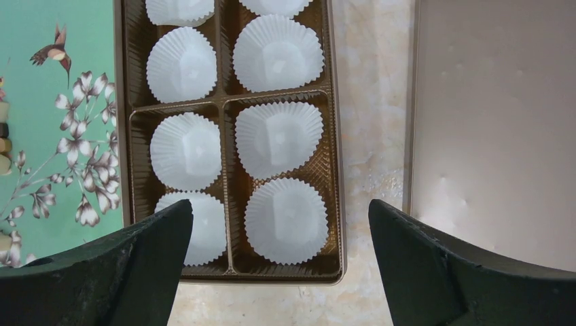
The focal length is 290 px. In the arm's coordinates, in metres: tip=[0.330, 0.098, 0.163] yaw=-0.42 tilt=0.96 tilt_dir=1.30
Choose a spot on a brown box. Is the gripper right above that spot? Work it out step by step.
Brown box: at (240, 267)
Going straight down, the gripper lands at: (311, 197)
Error right in the image ≈ -0.060 m
Error up in the image ≈ -0.062 m
Image right, in the arm's axes = (cos(yaw), sin(yaw)) = (cos(-0.42), sin(-0.42)) = (0.913, -0.408)
Image up, in the arm's axes = (-sin(yaw), cos(yaw)) = (0.408, 0.913)
Move = error right * image right + error up * image up = -0.060 * (0.913, -0.408) + (-0.062) * (0.408, 0.913) = (-0.080, -0.032) m
Target = tip + move = (0.330, 0.098) + (-0.080, -0.032) = (0.250, 0.066) m
Length of the move = sqrt((-0.080)^2 + (-0.032)^2) = 0.086 m
Lined up (within 0.02 m)? 0.086 >= 0.02, so no
